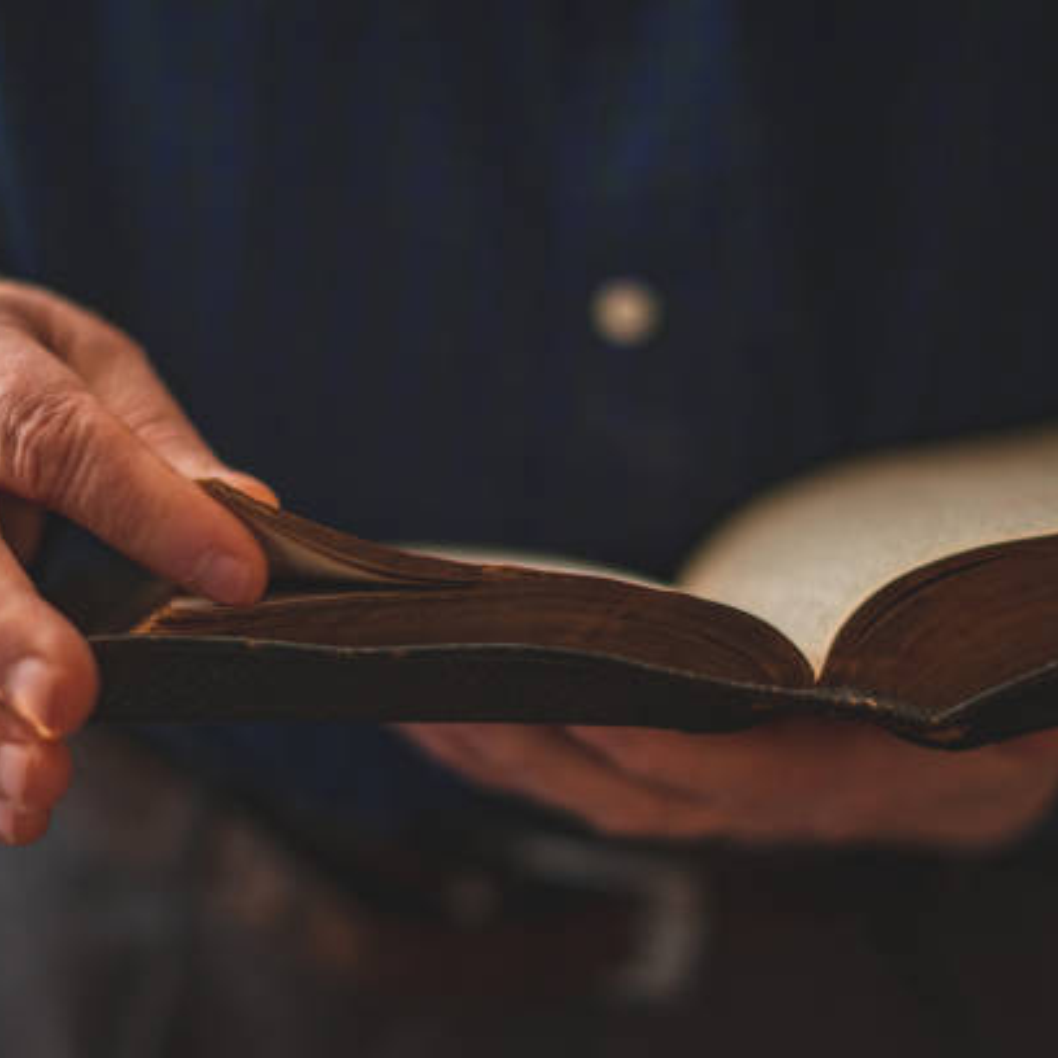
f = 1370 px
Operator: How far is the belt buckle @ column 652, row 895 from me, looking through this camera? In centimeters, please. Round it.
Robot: 32 centimeters
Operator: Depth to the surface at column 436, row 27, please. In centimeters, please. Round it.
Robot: 23 centimeters
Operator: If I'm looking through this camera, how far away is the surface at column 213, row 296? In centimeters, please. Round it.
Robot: 25 centimeters
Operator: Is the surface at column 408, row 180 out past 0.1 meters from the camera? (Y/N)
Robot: Y
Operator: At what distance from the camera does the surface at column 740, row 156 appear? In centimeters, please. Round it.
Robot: 22 centimeters
